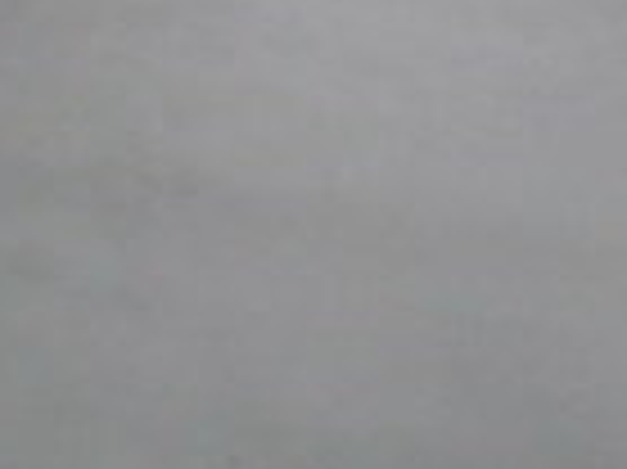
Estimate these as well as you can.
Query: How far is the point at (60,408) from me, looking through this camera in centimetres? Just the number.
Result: 14.7
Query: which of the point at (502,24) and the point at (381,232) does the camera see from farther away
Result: point at (502,24)
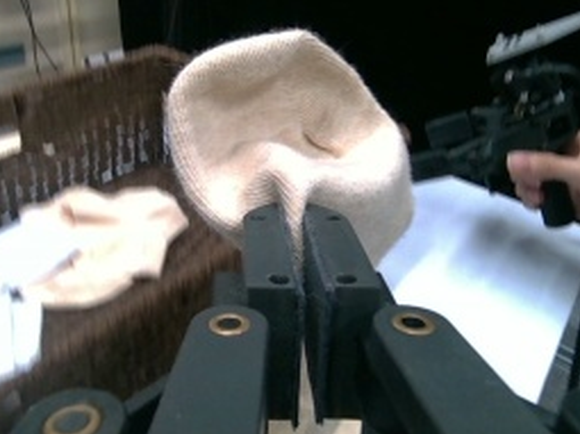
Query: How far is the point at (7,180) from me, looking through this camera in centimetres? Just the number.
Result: 38.0
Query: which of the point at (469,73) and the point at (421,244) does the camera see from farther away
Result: point at (469,73)
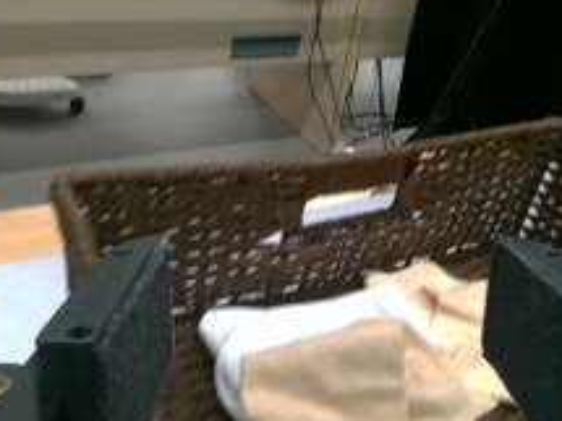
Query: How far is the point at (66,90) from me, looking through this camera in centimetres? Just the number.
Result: 190.8
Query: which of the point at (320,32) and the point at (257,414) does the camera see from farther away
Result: point at (320,32)
